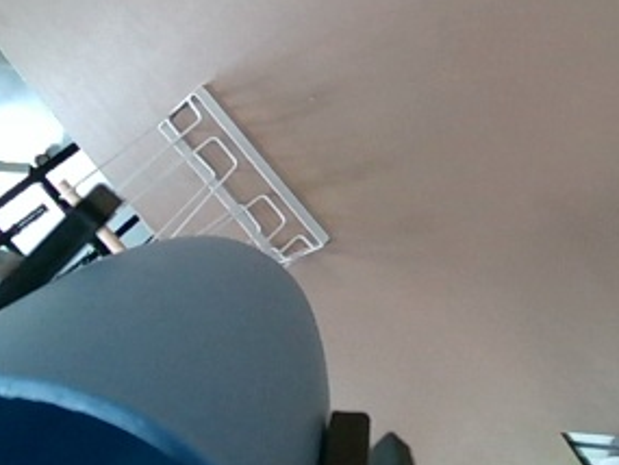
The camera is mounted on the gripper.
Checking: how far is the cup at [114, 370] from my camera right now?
11.3 cm.
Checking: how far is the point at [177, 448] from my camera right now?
10.7 cm.
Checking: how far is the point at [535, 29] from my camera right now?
57.2 cm.
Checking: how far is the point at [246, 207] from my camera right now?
104.3 cm.
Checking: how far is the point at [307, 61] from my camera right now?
77.6 cm.
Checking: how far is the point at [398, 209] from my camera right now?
83.8 cm.
